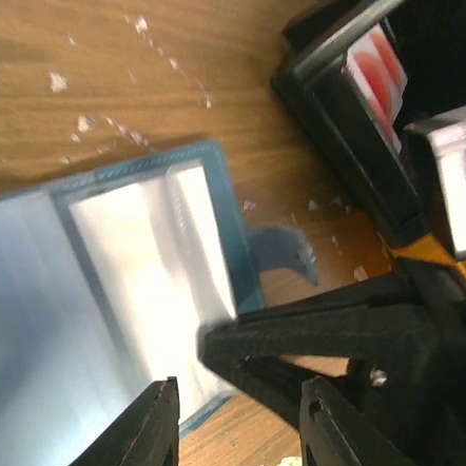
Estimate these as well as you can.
Operator: How far is the black bin near (323, 85) displaced vertically from the end effector's aim, in the end effector frame? I need it in centimeters.
Robot: up: 6.2 cm
Operator: How far to go forward till I'm level with the black bin near (323, 85)? I need it in centimeters.
Robot: 11.8 cm
Operator: For alignment with the black bin near (323, 85), what lateral step should the arm take? I need it in centimeters.
Robot: right: 3.6 cm
